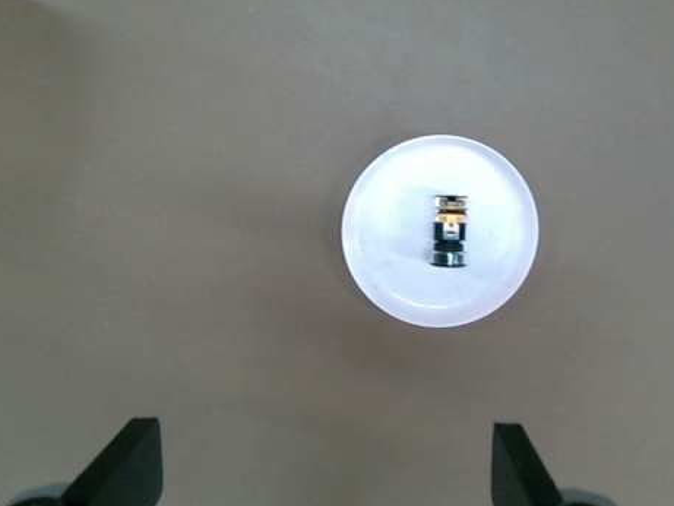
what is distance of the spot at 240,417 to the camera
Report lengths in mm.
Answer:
612
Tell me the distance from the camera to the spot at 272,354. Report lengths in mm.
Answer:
594
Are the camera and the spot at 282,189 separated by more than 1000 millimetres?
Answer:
No
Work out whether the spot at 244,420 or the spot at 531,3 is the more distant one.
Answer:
spot at 244,420
